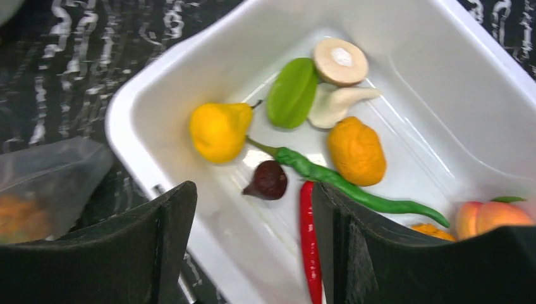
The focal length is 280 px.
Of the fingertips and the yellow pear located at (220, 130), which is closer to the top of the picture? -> the yellow pear located at (220, 130)
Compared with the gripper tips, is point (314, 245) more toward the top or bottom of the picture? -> bottom
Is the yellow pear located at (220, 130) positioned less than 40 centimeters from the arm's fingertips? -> yep
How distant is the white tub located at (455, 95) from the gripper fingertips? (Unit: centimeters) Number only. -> 27.1
